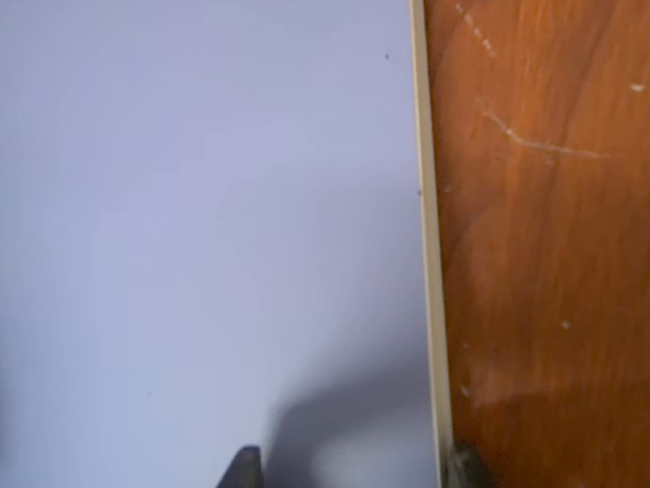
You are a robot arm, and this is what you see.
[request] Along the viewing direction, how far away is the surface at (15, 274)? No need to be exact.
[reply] 0.14 m.
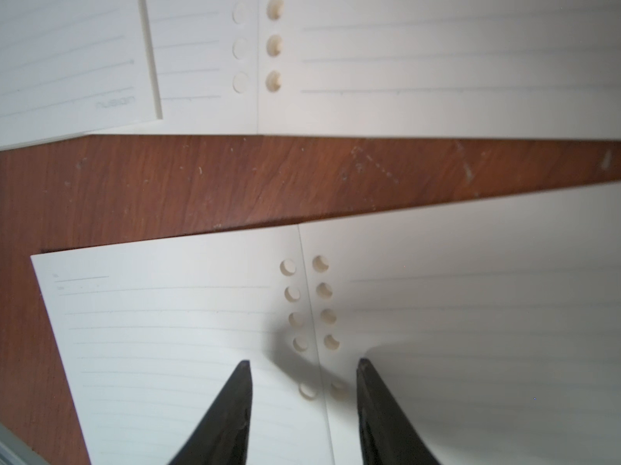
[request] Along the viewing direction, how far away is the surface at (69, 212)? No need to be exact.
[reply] 0.12 m.
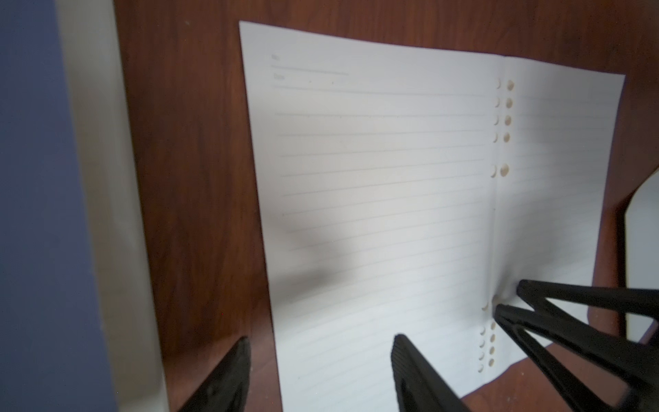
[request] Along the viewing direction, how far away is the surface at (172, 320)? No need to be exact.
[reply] 0.09 m.
